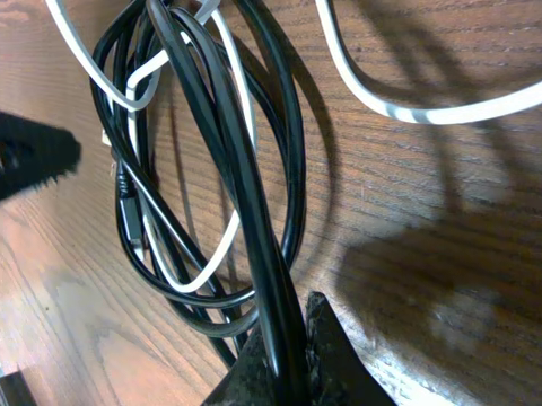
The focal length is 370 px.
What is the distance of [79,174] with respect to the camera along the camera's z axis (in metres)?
0.25

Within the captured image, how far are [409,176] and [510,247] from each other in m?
0.03

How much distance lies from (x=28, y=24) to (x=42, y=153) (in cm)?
23.1

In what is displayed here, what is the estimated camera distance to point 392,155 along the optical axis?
0.09 m

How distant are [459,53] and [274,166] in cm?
6.1

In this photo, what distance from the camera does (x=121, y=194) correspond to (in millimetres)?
172

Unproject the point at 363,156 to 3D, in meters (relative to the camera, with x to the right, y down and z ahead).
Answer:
(0.025, -0.013, 0.097)

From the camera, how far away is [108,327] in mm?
237

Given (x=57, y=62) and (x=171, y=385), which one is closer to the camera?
(x=171, y=385)

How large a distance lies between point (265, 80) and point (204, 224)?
0.210 ft

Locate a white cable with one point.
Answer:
(462, 112)

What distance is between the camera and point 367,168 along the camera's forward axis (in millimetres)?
97

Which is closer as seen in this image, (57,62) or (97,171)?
(97,171)

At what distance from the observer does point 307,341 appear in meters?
0.07

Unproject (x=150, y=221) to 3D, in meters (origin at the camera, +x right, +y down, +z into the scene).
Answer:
(-0.053, 0.008, 0.166)

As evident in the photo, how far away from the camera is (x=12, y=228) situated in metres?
0.41

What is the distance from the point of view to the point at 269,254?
0.07 metres

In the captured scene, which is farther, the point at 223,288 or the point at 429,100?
the point at 223,288

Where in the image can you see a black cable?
(259, 203)
